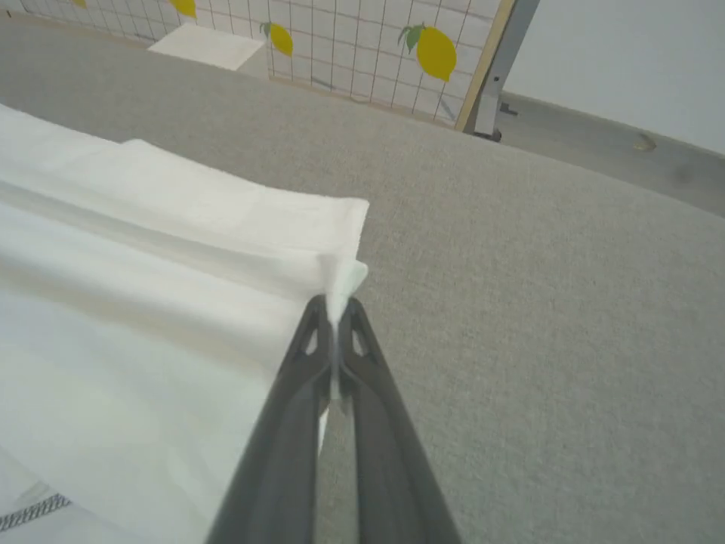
Quick one: depth of the garment at <63, 288>? Tell me briefly.
Answer:
That's 179 mm.
Give the depth of the surface at <526, 470> relative to the camera. Tell me briefly.
Answer:
Looks like 176 mm.
Depth to the surface at <628, 349>, please. Tell me briefly.
Answer:
Estimated at 224 mm.
